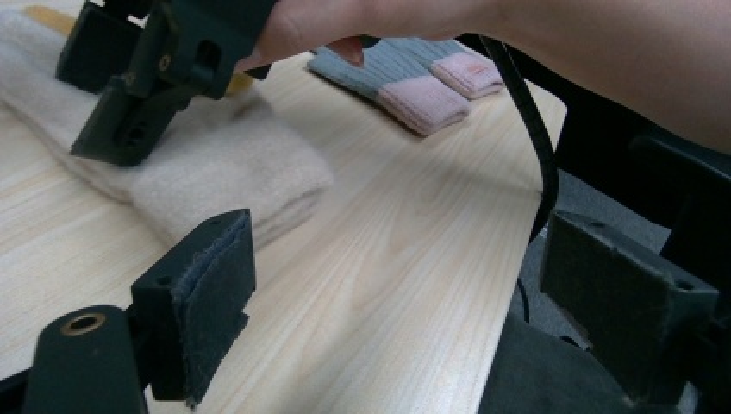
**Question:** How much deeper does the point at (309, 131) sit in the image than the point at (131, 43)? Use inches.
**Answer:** About 3.0 inches

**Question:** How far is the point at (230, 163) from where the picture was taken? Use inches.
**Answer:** About 7.1 inches

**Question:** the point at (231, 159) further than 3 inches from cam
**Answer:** Yes

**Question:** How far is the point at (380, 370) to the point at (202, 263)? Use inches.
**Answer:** About 4.3 inches

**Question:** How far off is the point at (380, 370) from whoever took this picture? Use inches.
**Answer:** About 6.2 inches

